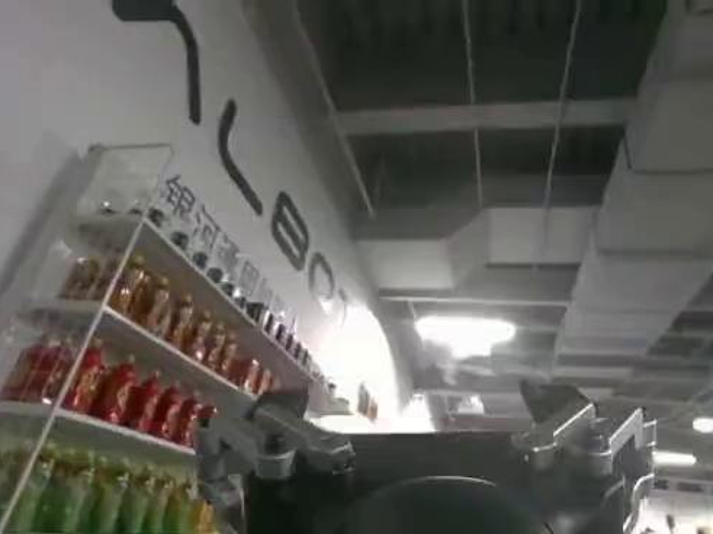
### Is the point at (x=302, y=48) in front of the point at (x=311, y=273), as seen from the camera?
yes

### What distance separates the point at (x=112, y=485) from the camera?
about 1.63 meters

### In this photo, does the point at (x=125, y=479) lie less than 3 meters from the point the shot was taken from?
yes

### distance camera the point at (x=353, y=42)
about 4.15 meters

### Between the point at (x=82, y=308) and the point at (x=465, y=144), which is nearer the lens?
the point at (x=82, y=308)

